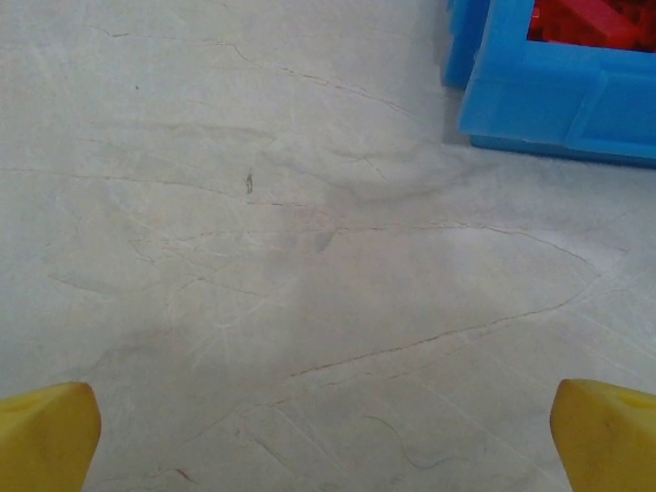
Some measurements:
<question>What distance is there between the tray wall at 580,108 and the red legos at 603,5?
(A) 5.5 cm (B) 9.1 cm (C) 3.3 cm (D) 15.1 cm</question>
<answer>(B)</answer>
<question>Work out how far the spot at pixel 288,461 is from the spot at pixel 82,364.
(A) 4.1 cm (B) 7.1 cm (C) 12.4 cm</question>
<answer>(B)</answer>
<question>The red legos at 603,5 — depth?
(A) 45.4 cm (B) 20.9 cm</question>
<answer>(B)</answer>
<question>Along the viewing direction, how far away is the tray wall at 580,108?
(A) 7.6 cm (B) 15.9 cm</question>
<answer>(B)</answer>
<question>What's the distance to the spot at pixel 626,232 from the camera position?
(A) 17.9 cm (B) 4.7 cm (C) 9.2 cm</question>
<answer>(A)</answer>
